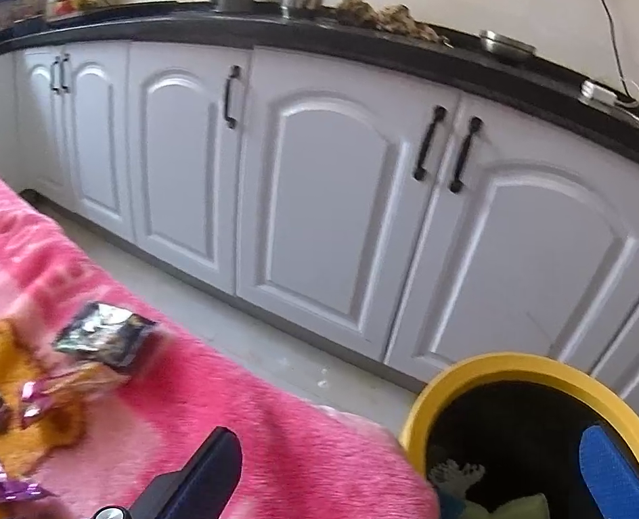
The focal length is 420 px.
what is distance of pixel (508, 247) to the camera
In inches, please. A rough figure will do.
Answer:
about 25 inches
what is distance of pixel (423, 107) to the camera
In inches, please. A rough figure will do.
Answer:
about 24 inches
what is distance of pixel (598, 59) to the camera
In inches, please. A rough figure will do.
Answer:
about 32 inches
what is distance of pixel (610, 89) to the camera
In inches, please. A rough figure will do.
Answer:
about 32 inches
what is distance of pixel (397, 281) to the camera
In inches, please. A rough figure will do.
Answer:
about 31 inches
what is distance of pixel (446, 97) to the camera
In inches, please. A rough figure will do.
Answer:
about 23 inches
